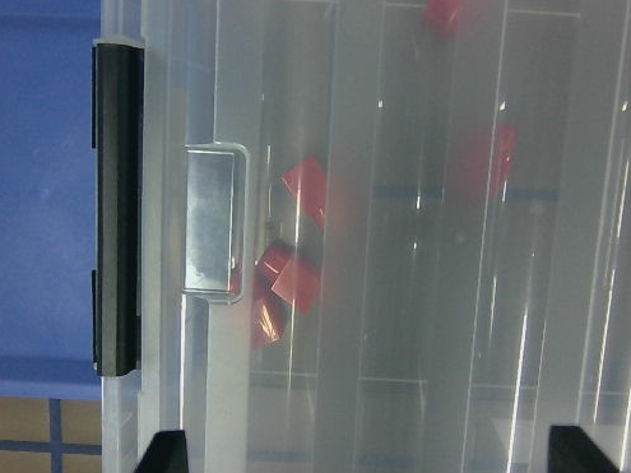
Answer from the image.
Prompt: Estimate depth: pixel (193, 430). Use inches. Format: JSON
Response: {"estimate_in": 13.2}

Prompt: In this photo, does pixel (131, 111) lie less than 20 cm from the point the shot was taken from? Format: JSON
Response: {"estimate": false}

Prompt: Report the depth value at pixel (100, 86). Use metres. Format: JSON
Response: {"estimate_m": 0.299}

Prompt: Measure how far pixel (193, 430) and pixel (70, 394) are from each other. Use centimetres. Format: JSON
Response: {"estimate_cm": 20.2}

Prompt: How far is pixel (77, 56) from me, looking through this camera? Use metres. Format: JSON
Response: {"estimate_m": 0.464}

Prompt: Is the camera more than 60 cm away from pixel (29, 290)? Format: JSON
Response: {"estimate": false}

